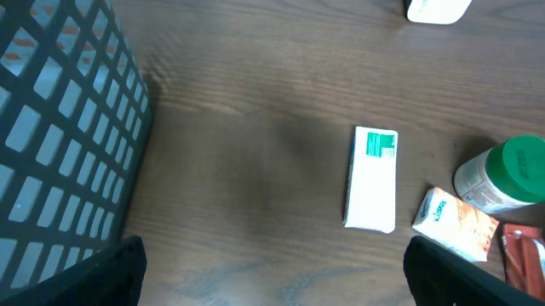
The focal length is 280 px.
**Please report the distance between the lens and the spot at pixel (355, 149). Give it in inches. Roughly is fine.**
I'd estimate 13 in.

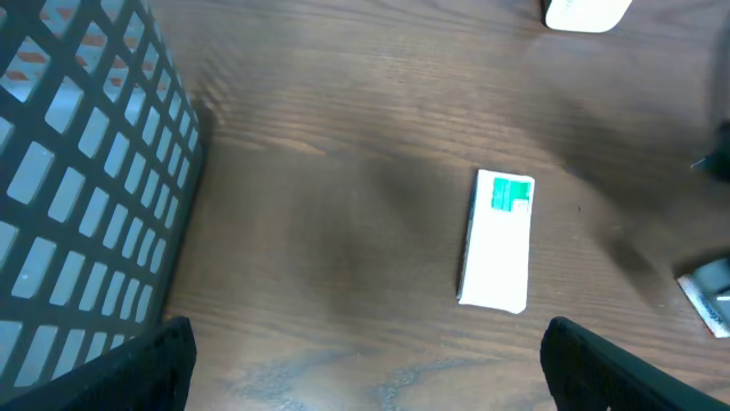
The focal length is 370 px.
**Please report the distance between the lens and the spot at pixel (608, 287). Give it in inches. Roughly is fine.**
I'd estimate 13 in.

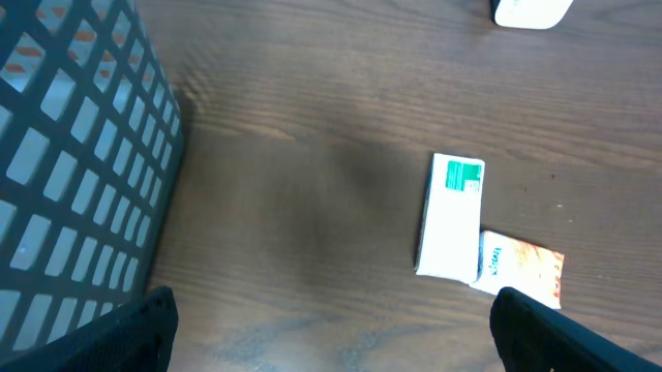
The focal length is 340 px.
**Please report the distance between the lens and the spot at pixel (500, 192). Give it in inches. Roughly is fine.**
I'd estimate 14 in.

